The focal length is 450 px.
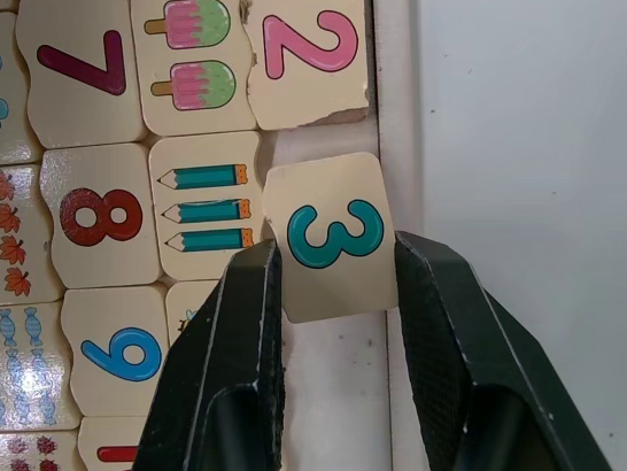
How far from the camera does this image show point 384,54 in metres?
0.109

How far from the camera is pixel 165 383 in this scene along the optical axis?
0.063m

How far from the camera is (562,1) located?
0.363ft

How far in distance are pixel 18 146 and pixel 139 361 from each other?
6.6cm

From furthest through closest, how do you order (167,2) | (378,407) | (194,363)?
(378,407) > (167,2) > (194,363)

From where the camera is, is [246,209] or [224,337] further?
[246,209]

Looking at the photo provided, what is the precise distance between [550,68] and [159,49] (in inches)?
3.92

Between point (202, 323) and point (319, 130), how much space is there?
6.1 centimetres

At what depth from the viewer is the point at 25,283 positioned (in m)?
0.121

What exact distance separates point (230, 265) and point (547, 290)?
90 millimetres

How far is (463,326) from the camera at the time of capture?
68 millimetres

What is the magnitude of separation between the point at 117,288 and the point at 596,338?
5.25 inches

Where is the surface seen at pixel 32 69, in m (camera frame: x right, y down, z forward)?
(-0.071, -0.042, 0.109)

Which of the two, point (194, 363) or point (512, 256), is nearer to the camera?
point (194, 363)

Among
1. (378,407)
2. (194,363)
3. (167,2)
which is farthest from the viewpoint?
(378,407)

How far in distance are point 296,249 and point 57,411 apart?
89 millimetres

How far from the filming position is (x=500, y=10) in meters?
0.111

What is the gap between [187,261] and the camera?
0.386 feet

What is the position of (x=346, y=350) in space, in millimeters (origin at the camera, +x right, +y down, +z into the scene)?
(9, 31, 124)

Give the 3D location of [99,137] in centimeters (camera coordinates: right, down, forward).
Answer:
(-5.5, -2.5, 11.2)

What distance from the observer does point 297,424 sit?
5.07 inches

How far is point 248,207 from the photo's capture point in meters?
0.114

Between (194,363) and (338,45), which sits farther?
(338,45)
